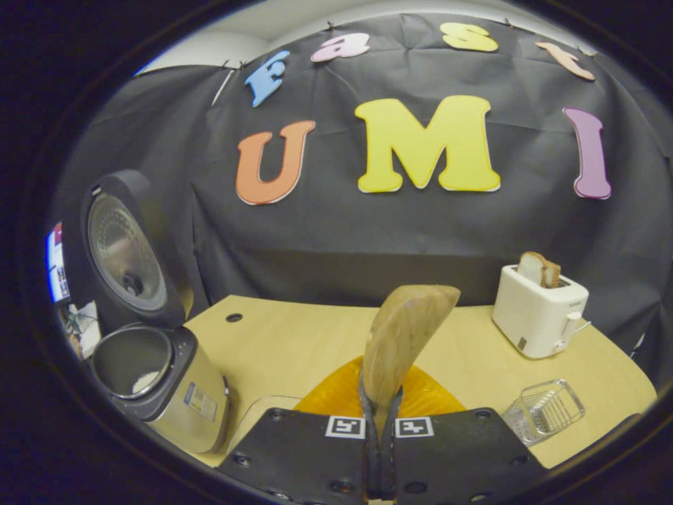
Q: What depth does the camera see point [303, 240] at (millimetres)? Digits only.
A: 700
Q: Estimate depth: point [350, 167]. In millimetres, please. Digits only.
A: 610
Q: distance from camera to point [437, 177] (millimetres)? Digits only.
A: 510
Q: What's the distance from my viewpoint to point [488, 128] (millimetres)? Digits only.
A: 414
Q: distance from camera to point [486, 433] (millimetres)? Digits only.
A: 41
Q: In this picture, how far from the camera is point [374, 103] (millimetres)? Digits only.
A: 536
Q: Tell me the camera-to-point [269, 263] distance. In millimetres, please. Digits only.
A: 780
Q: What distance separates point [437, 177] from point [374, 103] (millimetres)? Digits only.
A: 320
